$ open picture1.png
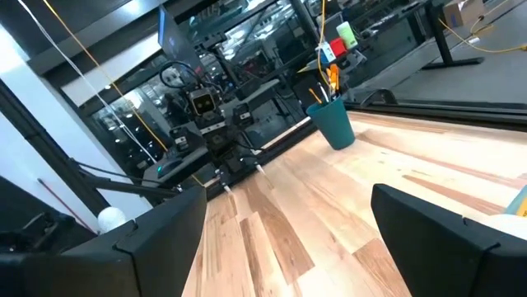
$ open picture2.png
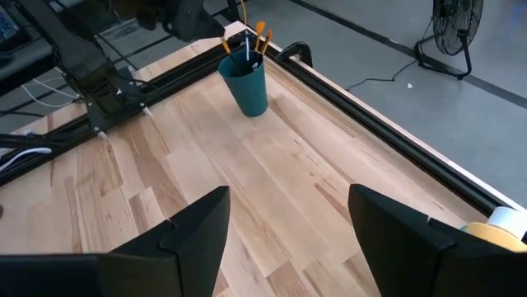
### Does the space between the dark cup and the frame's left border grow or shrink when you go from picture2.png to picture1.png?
grow

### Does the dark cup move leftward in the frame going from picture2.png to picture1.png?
no

